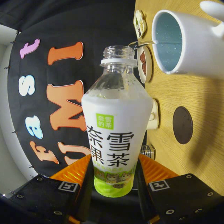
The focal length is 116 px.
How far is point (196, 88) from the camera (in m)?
0.179
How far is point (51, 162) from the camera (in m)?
0.879
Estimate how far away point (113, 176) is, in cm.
9.9
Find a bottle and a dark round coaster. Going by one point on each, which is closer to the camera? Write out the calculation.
Bottle: pixel (116, 123), depth ≈ 7.8 cm
Dark round coaster: pixel (182, 125), depth ≈ 23.7 cm
Compare the depths: 7.8 < 23.7
Closer: bottle
